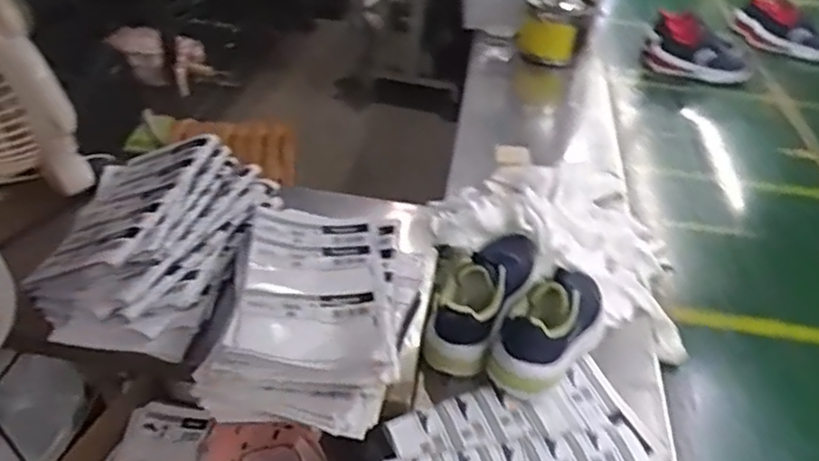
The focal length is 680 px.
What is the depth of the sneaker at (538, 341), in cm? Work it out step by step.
Opposite edges: (493, 383), (596, 283)
Real span across the line of sight ≈ 15.0 cm
Span in the image = √((596 - 493)² + (383 - 283)²) = 144 px
Depth = focal length · real span / span in the image = 680 · 15.0 / 144 = 70.8 cm
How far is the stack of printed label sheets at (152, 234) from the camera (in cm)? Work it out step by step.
Opposite edges: (215, 135), (61, 344)
Real span across the line of sight ≈ 29.2 cm
Span in the image = √((215 - 61)² + (344 - 135)²) = 260 px
Depth = focal length · real span / span in the image = 680 · 29.2 / 260 = 76.4 cm
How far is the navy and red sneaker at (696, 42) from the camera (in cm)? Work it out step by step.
Opposite edges: (641, 50), (751, 72)
Real span across the line of sight ≈ 24.1 cm
Span in the image = √((751 - 641)² + (72 - 50)²) = 112 px
Depth = focal length · real span / span in the image = 680 · 24.1 / 112 = 146.3 cm
